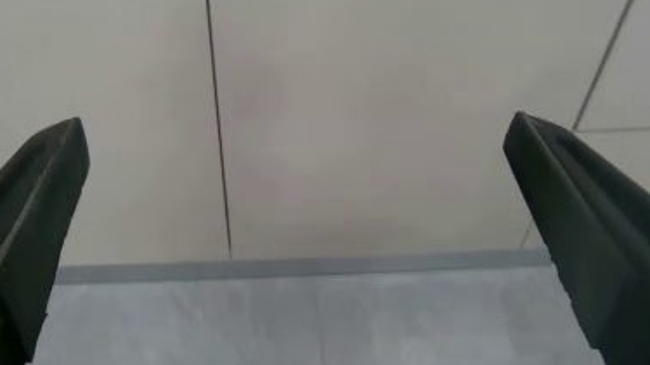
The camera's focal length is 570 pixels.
distance from camera to the spot at pixel column 475, row 307 (inches) = 34.6
the spot at pixel column 129, row 63 camera depth (inches) = 21.3
line length the spot at pixel column 19, row 54 to the spot at pixel column 125, row 109 (inches) = 4.6
depth to the spot at pixel column 240, row 38 (inches) = 21.3
